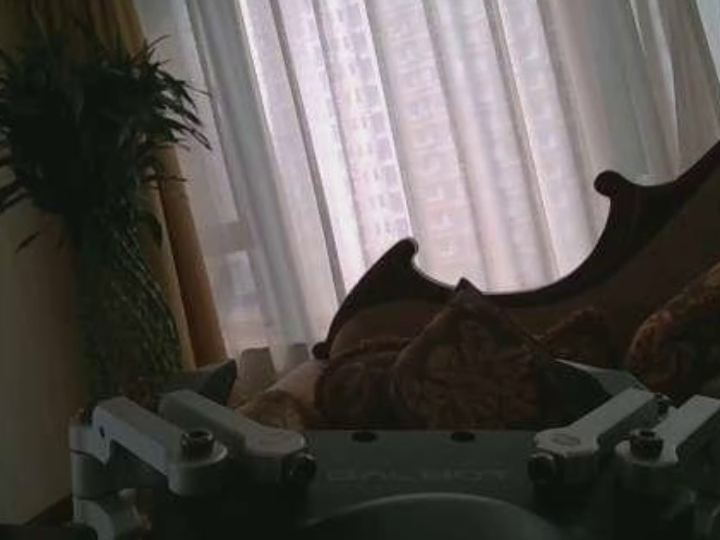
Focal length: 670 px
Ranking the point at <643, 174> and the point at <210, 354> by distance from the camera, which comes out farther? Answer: point at <210, 354>
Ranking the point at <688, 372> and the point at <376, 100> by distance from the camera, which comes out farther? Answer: point at <376, 100>
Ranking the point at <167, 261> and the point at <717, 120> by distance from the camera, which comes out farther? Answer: point at <167, 261>
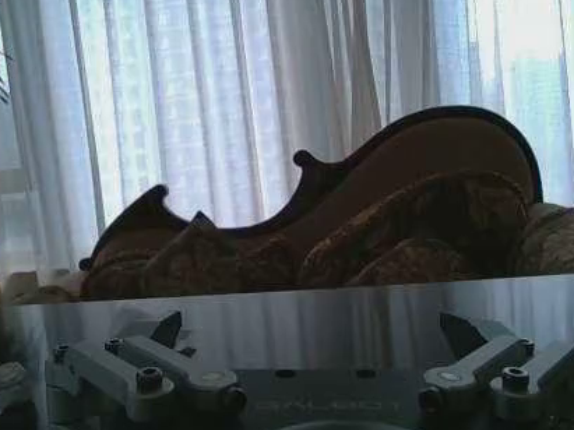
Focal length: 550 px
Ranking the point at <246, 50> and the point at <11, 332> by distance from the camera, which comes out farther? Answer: point at <246, 50>
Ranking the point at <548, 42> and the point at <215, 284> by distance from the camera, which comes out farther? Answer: point at <548, 42>
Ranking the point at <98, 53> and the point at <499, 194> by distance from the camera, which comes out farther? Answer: point at <98, 53>
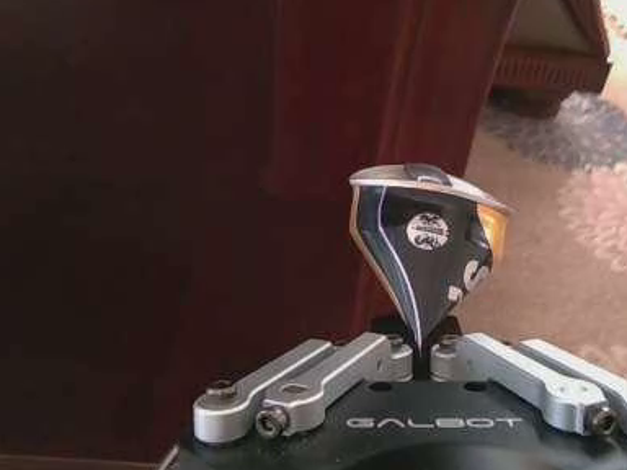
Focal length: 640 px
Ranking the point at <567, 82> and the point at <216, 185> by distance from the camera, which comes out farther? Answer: point at <567, 82>
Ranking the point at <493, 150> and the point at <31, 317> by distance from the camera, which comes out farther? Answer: point at <493, 150>
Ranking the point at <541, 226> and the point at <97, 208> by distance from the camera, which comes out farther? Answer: point at <541, 226>
